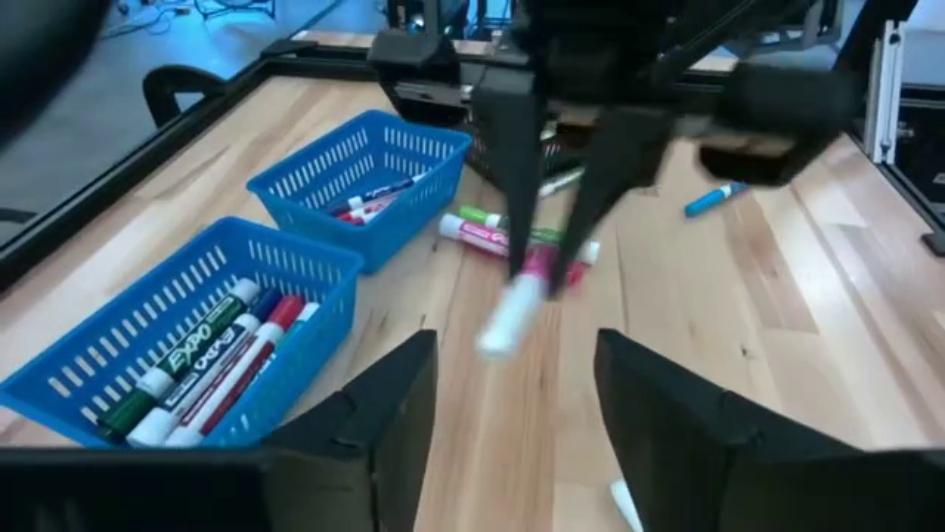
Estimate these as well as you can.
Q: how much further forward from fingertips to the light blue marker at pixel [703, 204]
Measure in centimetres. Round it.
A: 32 cm
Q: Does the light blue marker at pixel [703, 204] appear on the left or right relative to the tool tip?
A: right
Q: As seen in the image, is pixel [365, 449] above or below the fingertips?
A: below
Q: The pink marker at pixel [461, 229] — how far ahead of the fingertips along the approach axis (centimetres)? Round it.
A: 27 cm
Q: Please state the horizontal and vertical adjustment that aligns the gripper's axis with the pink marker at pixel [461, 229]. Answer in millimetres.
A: left: 22 mm, down: 45 mm
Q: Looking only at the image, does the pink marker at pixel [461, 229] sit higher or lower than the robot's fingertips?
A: higher
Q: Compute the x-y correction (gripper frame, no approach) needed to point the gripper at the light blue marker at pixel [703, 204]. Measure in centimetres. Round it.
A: right: 19 cm, down: 3 cm
